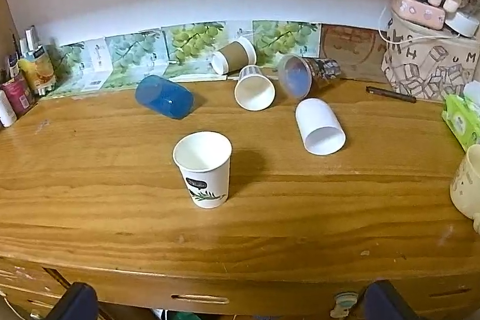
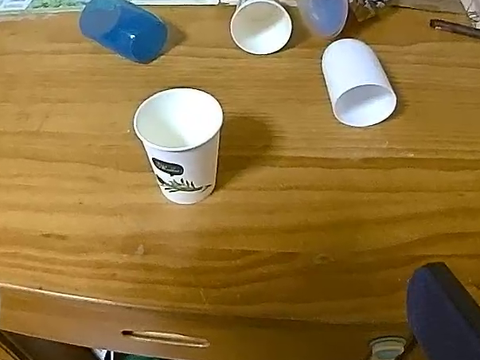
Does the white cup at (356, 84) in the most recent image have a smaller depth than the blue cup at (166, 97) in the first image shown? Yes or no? Yes
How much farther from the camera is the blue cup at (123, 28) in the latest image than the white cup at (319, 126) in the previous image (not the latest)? 120mm
